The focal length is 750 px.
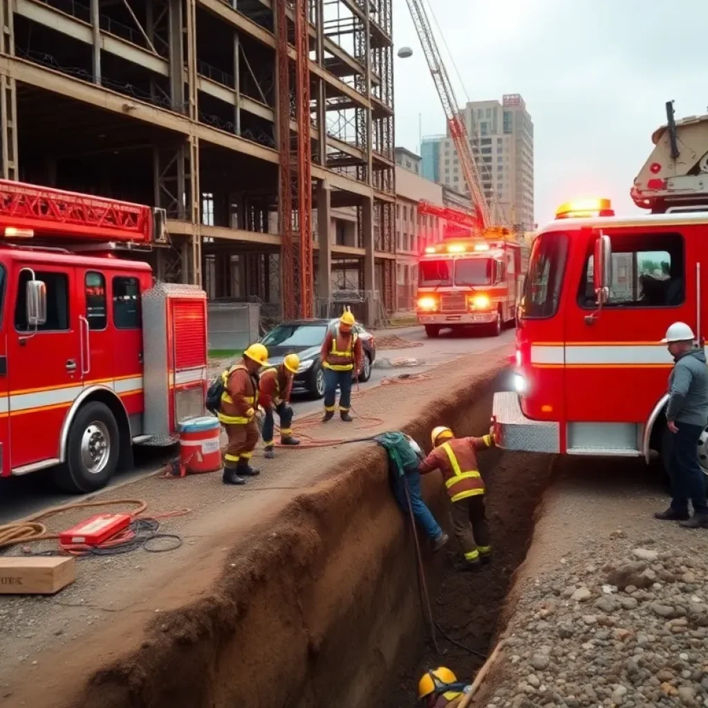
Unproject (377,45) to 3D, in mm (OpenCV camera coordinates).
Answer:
(1410, -18799, 45719)

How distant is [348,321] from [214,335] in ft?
58.2

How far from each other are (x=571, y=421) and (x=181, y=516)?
3918 mm

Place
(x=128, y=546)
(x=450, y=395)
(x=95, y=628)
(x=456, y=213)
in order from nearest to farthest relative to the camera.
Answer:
(x=95, y=628)
(x=128, y=546)
(x=450, y=395)
(x=456, y=213)

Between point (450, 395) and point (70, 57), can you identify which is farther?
point (70, 57)

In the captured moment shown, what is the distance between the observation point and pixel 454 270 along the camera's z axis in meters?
26.7

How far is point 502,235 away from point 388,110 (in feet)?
58.2

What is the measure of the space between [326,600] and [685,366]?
3.72 meters

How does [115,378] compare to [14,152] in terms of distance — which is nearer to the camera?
[115,378]

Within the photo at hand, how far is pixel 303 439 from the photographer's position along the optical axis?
10047 mm

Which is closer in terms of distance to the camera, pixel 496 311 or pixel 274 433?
pixel 274 433

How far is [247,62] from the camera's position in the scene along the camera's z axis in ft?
108

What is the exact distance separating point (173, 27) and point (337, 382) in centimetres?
1938

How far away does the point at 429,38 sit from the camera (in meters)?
51.5

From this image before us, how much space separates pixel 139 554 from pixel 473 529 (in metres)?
4.44

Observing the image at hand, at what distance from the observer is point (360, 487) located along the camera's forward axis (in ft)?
26.2

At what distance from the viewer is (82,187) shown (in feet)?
111

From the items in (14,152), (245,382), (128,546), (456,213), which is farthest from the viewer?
(456,213)

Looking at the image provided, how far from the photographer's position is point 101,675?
3973mm

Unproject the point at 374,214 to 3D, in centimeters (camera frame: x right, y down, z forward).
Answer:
(127, -870, 4691)

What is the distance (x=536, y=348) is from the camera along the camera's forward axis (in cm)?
755

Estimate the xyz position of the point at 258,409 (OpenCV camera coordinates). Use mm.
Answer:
(-1169, 685, 9234)

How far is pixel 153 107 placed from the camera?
23.4m
